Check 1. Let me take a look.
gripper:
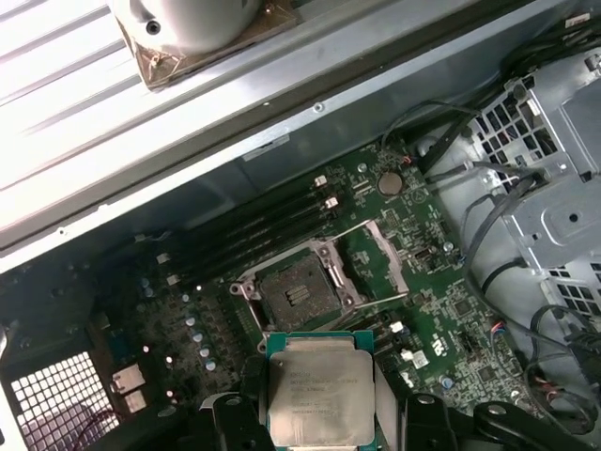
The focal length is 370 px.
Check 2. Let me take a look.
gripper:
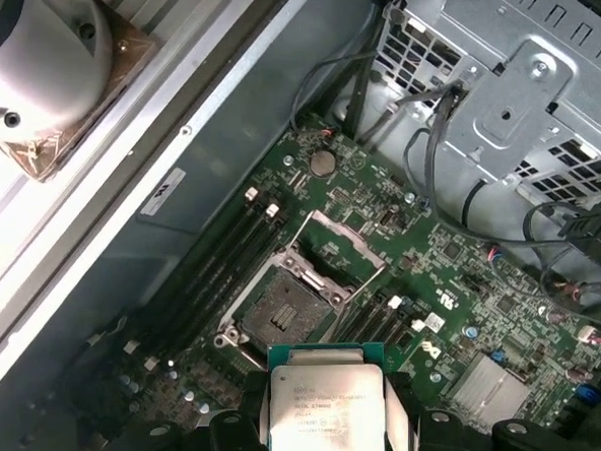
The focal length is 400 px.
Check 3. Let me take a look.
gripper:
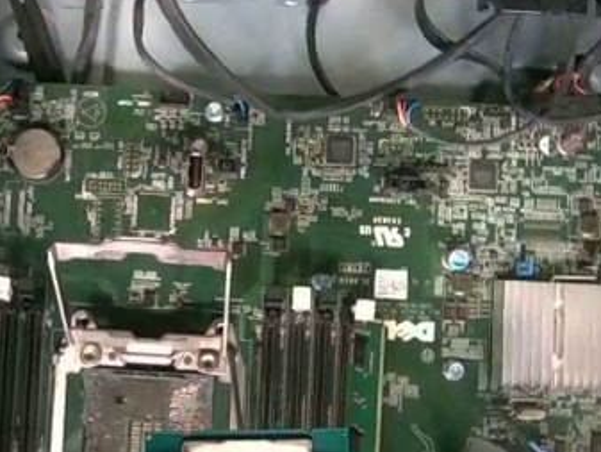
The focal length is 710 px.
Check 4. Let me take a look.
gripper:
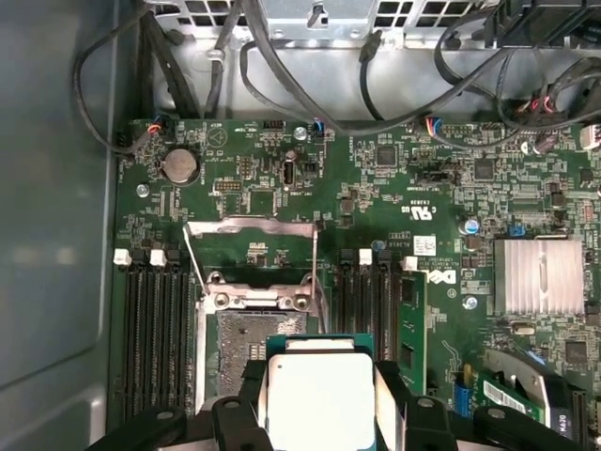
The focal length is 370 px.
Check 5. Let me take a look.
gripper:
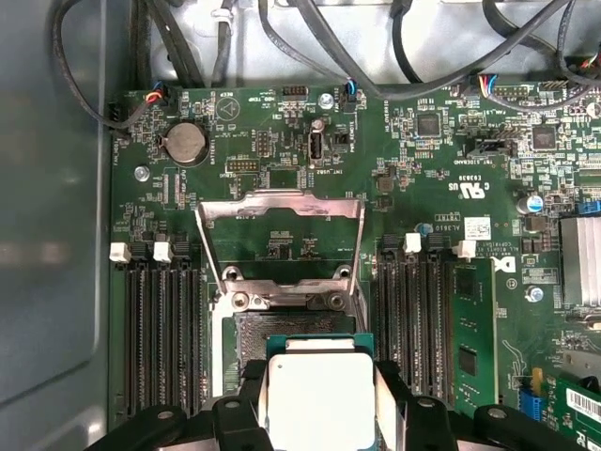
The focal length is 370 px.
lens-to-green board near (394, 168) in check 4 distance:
22.2 centimeters
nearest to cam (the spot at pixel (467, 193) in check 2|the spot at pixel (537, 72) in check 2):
The spot at pixel (537, 72) in check 2
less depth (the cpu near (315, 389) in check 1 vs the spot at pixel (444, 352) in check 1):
The cpu near (315, 389) in check 1
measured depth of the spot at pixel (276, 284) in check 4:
21.9 centimeters
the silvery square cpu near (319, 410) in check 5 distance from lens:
14.2 centimeters
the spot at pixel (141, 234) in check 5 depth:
18.8 centimeters
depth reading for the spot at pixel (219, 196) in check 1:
28.2 centimeters
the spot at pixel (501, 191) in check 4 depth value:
22.0 centimeters
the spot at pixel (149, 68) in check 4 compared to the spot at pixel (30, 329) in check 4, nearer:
The spot at pixel (30, 329) in check 4
